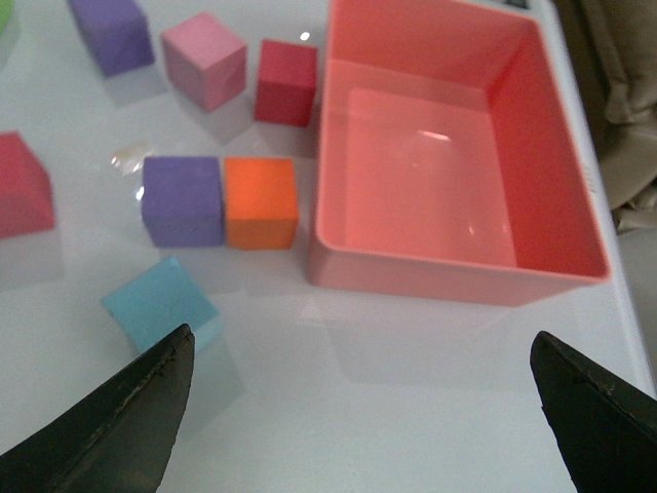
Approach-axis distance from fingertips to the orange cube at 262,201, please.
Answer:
Roughly 22.6cm.
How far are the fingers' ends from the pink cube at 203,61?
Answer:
36.9cm.
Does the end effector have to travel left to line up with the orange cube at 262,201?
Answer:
yes
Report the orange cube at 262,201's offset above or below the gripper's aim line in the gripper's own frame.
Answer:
It's 5.9cm down.
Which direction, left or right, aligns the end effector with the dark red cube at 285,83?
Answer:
Hmm, left.
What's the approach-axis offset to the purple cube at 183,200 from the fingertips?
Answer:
Around 20.9cm to go.
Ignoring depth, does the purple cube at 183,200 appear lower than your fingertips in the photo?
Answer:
No.
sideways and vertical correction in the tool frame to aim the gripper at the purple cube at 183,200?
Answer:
You'd move 11.8cm to the left and 5.1cm down.
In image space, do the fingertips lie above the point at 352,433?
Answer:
Yes.
